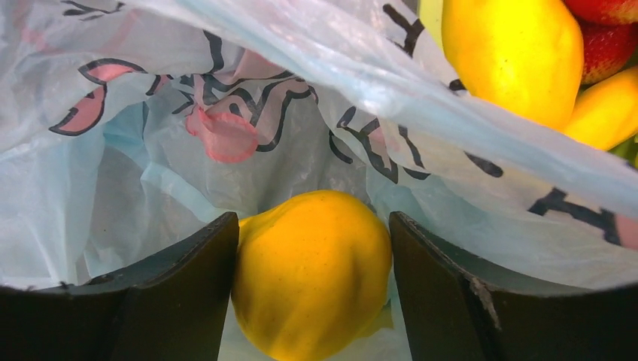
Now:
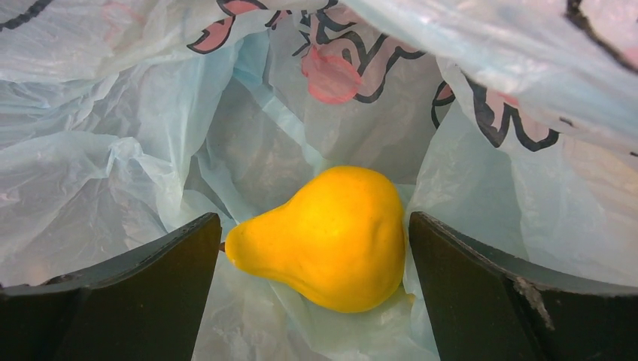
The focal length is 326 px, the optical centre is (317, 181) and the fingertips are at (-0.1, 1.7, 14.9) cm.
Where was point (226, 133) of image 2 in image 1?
[109, 215]
